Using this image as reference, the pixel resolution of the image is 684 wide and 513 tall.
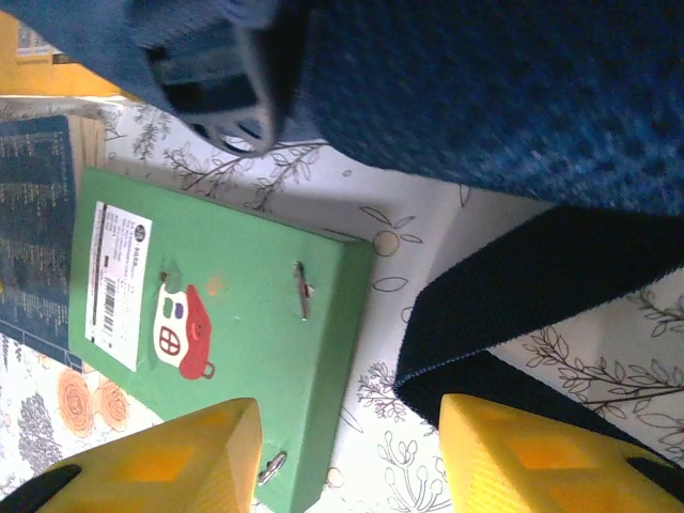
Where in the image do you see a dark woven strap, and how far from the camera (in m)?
[501,311], 0.098 m

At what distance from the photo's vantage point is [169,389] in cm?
15.8

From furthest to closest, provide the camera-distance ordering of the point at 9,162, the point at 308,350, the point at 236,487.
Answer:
1. the point at 9,162
2. the point at 308,350
3. the point at 236,487

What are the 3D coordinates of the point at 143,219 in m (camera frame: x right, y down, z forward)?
(-0.079, -0.014, 0.163)

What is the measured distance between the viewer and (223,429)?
75 millimetres

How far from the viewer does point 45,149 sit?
0.21m

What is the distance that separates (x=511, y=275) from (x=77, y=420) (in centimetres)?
24.6

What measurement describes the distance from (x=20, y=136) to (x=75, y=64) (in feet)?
0.21

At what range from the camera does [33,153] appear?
21.4 centimetres

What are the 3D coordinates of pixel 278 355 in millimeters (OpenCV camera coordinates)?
(-20, 30, 126)

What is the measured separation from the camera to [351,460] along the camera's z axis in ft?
0.45

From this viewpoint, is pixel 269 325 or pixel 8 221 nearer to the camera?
pixel 269 325

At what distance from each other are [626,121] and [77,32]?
12.1cm

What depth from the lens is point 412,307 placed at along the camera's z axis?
4.79 inches

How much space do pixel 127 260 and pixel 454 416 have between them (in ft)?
0.47

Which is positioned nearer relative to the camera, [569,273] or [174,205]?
[569,273]

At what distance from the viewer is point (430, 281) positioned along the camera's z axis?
0.388 ft

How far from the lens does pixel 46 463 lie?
253 mm
